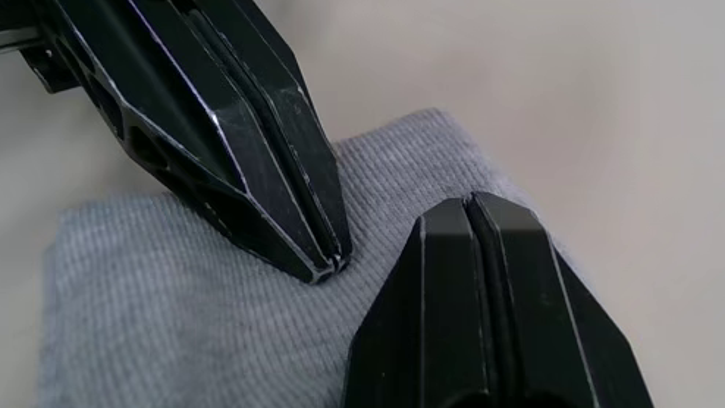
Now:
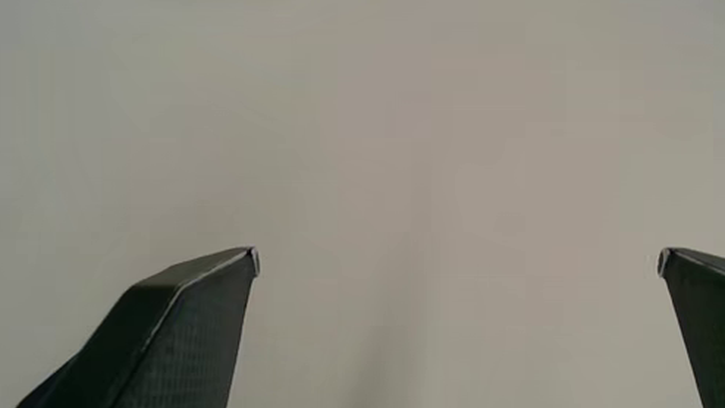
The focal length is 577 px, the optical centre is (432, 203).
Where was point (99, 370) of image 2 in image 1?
on the gripper
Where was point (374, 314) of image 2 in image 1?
out of view
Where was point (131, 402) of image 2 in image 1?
on the gripper
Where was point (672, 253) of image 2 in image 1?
on the gripper
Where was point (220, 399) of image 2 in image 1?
on the gripper
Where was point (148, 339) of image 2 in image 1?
on the gripper
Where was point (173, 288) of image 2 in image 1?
on the gripper
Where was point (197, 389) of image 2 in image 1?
on the gripper
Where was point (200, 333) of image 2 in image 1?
on the gripper
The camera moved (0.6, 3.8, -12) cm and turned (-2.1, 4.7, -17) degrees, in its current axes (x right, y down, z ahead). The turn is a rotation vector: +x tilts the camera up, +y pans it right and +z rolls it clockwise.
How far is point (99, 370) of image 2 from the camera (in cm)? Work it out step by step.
Same point in image 1: it moves with the camera, so can't triangulate
Depth ≈ 6.1 cm
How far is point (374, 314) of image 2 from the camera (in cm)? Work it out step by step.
Same point in image 1: out of view, so can't triangulate
Depth ≈ 19.0 cm
